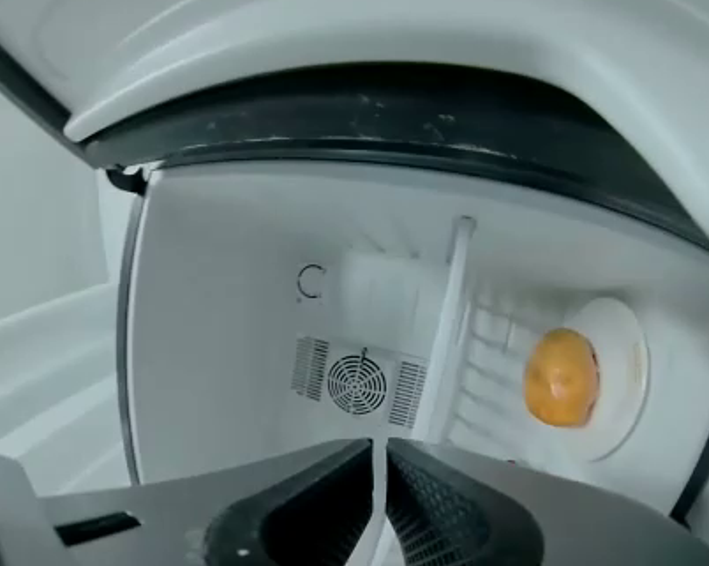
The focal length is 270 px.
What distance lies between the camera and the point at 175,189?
201 millimetres

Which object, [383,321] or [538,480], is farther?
[383,321]

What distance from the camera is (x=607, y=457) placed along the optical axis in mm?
170

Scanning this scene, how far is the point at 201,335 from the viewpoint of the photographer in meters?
0.268

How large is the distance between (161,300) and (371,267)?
0.248m

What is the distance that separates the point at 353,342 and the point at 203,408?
209mm

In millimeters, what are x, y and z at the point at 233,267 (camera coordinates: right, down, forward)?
(-139, -20, 296)

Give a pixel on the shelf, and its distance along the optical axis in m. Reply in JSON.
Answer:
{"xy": [448, 321], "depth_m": 0.158}

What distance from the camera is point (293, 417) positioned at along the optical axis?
38.1cm

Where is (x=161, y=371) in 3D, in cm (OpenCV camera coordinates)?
(-19.0, 8.1, 22.3)

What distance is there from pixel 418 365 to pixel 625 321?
10.02 inches

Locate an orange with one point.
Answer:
(561, 376)

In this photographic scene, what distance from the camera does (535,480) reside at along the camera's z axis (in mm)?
55

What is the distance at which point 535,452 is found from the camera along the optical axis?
0.274 meters

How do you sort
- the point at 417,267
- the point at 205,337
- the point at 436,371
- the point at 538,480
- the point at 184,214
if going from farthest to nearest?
1. the point at 417,267
2. the point at 205,337
3. the point at 184,214
4. the point at 436,371
5. the point at 538,480

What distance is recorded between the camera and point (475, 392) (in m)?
0.316

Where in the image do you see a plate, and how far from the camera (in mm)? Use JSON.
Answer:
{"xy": [621, 372], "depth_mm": 192}

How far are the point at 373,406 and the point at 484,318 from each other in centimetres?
19.6

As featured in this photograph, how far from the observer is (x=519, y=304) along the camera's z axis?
305 millimetres
